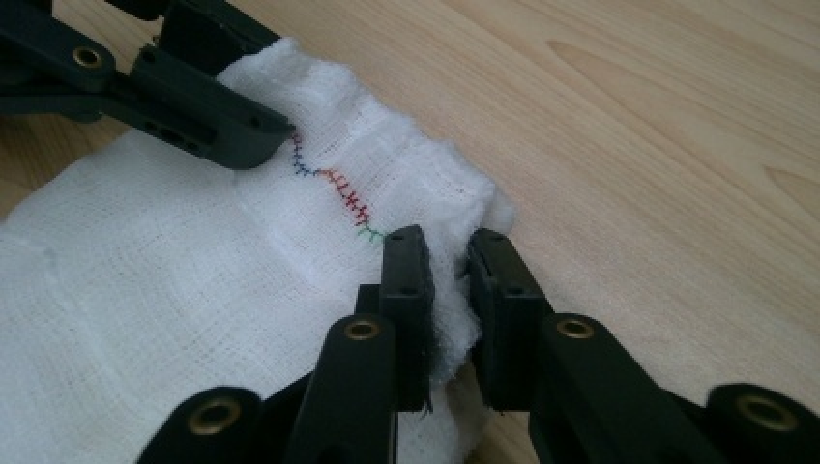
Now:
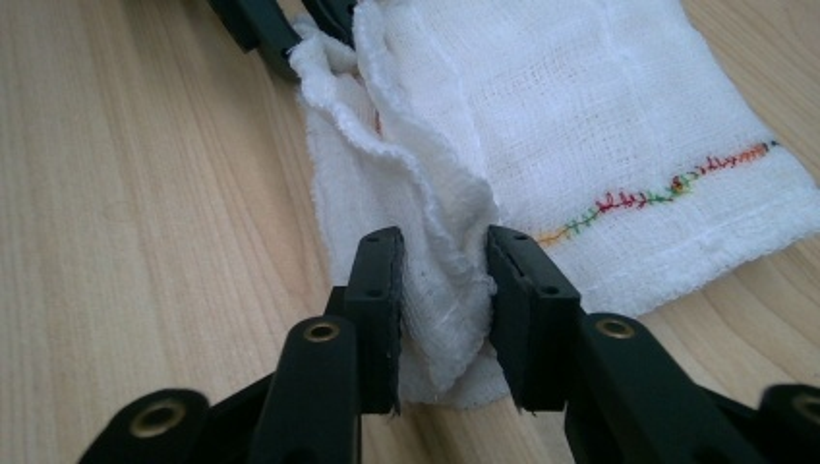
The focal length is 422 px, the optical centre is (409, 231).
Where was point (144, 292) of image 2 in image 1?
out of view
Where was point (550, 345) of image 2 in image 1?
on the gripper
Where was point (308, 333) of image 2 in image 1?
on the gripper
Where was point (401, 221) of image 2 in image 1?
moved
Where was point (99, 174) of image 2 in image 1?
out of view
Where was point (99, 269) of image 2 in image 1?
out of view
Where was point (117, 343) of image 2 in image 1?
out of view
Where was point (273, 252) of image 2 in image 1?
out of view
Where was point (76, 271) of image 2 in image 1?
out of view
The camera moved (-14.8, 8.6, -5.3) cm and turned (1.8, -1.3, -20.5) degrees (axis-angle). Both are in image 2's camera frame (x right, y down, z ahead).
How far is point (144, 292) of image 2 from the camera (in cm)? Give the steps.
In image 1: out of view, so can't triangulate
Depth ≈ 12.0 cm
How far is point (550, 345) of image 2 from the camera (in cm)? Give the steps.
In image 1: it moves with the camera, so can't triangulate
Depth ≈ 7.1 cm
